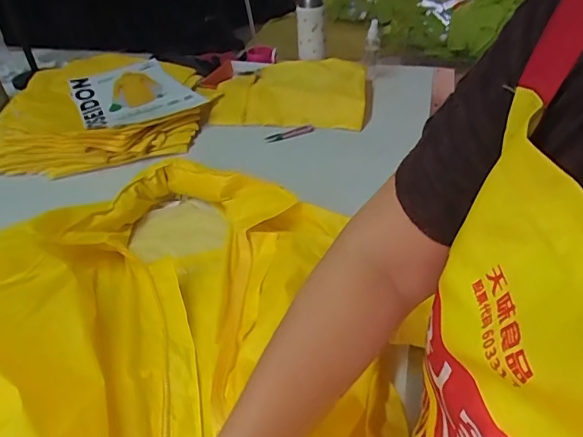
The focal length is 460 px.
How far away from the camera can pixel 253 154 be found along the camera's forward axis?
92.6cm

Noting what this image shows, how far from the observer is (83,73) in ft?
3.991

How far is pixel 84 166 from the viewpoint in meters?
0.862

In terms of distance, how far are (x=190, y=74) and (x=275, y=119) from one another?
0.262m

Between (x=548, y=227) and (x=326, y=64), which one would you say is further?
(x=326, y=64)

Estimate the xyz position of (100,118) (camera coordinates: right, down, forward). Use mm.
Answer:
(-413, -217, 1004)

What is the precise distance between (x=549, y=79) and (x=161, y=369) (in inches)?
18.14

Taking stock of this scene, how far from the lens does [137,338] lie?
0.536m

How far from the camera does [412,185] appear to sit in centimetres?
30.0

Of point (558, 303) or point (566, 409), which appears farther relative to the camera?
point (558, 303)

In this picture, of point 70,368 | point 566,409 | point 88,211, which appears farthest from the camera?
point 88,211

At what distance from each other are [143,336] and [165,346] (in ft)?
0.096

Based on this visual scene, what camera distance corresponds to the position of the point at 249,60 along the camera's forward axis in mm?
1196

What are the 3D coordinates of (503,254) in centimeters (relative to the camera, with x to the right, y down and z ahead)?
(10.6, 1.8, 23.2)

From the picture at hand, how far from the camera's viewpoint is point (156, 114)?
0.977 metres

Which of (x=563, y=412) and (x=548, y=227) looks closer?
(x=563, y=412)

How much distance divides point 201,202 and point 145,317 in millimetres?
231

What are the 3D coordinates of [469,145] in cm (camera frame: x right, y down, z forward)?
(10.3, -4.2, 26.8)

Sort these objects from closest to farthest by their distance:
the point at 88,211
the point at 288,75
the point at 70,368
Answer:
the point at 70,368
the point at 88,211
the point at 288,75

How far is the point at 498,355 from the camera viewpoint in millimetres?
209

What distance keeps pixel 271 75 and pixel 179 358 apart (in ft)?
2.558

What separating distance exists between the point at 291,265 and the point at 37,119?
73.6cm

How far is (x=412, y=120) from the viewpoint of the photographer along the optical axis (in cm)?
114.9
